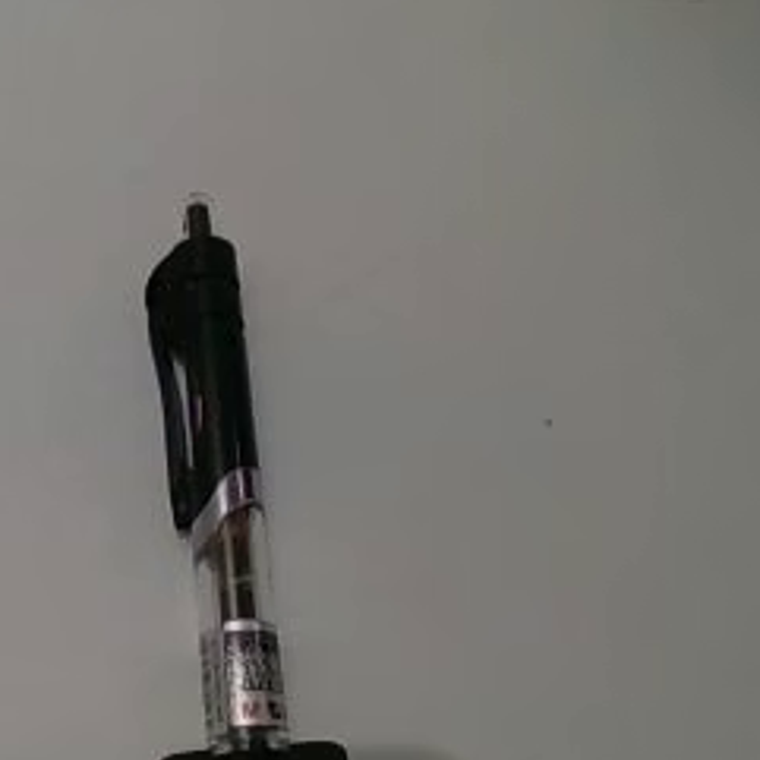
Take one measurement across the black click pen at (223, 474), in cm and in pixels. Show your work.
True size ≈ 1.4 cm
Edge pixels: (169, 480), (257, 471)
Apparent size = √((257 − 169)² + (480 − 471)²) = 88 px
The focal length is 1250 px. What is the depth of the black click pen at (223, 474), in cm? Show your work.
Distance from the camera = focal length × true size ÷ apparent size = 1250 × 1.4 ÷ 88 = 19.9 cm
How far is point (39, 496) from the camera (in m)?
0.200
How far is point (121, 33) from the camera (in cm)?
23.8
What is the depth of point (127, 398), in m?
0.206
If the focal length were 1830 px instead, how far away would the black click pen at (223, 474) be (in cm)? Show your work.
Distance from the camera = focal length × true size ÷ apparent size = 1830 × 1.4 ÷ 88 = 29.1 cm
